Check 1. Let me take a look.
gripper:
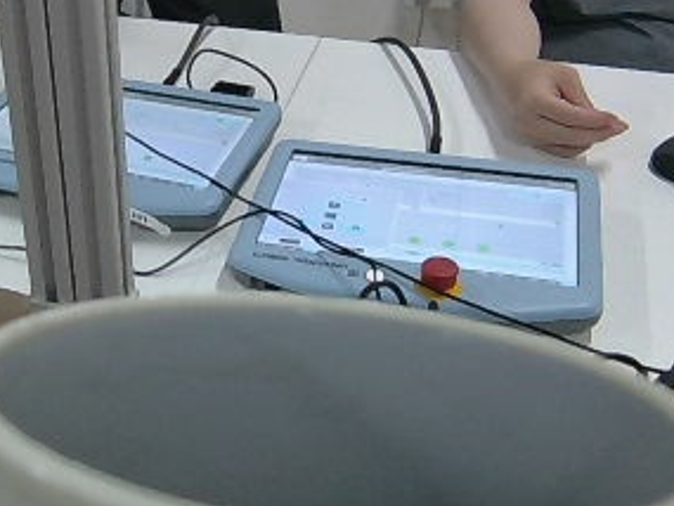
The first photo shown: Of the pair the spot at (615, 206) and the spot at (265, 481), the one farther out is the spot at (615, 206).
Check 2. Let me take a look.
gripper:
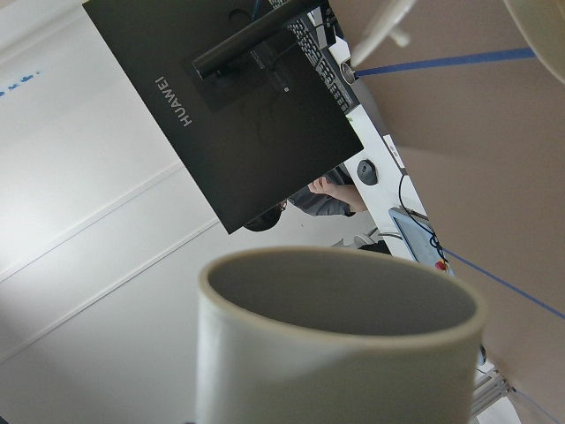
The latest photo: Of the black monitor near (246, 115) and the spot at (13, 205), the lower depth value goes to the black monitor near (246, 115).
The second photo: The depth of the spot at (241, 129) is 0.784 m.
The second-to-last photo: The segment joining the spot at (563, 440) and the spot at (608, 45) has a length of 1.348 m.
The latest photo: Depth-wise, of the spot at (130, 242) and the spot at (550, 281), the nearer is the spot at (550, 281).
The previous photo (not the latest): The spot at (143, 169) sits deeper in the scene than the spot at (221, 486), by 0.852 m.
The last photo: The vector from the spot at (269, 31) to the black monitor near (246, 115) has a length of 0.155 m.
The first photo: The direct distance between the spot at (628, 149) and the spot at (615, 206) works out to 0.111 m.
